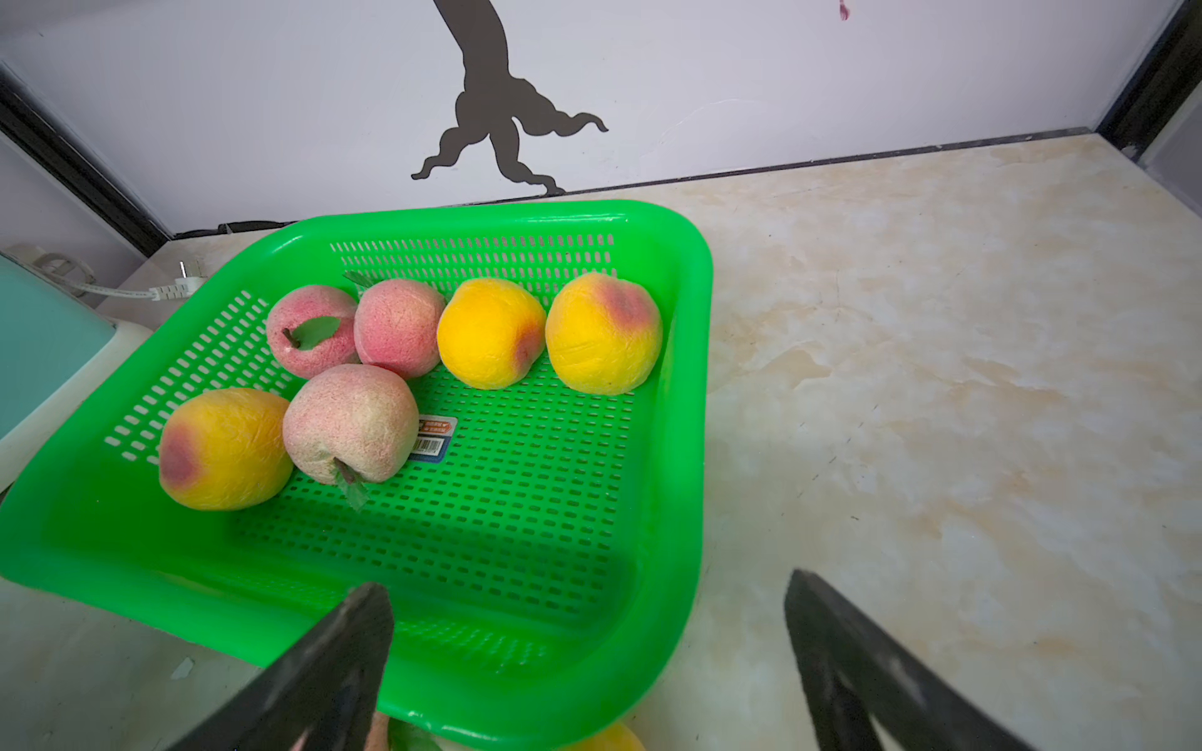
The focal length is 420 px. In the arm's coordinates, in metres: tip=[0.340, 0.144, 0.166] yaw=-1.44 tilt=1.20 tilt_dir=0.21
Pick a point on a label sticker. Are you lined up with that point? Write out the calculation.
Label sticker: at (436, 429)
Going straight down, the gripper lands at: (626, 655)
Error right in the picture ~ -0.147 m
Error up in the picture ~ 0.151 m
Picture right, in the arm's axes = (cos(yaw), sin(yaw)) = (cos(-1.44), sin(-1.44)) = (0.130, -0.991)
Picture up, in the arm's axes = (-sin(yaw), cos(yaw)) = (0.991, 0.130)
Move = error right * picture right + error up * picture up = -0.147 * (0.130, -0.991) + 0.151 * (0.991, 0.130) = (0.131, 0.165) m
Target = tip + move = (0.340, 0.144) + (0.131, 0.165) = (0.471, 0.309) m
Distance to move = sqrt(0.131**2 + 0.165**2) = 0.211 m
Lined up (within 0.02 m)? 0.211 >= 0.02, so no
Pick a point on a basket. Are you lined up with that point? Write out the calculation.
Basket: at (528, 543)
Going straight down, the gripper lands at: (626, 655)
Error right in the picture ~ -0.068 m
Error up in the picture ~ 0.068 m
Picture right, in the arm's axes = (cos(yaw), sin(yaw)) = (cos(-1.44), sin(-1.44)) = (0.130, -0.991)
Picture up, in the arm's axes = (-sin(yaw), cos(yaw)) = (0.991, 0.130)
Move = error right * picture right + error up * picture up = -0.068 * (0.130, -0.991) + 0.068 * (0.991, 0.130) = (0.059, 0.076) m
Target = tip + move = (0.340, 0.144) + (0.059, 0.076) = (0.399, 0.220) m
Distance to move = sqrt(0.059**2 + 0.076**2) = 0.096 m
Lined up (within 0.02 m)? 0.096 >= 0.02, so no
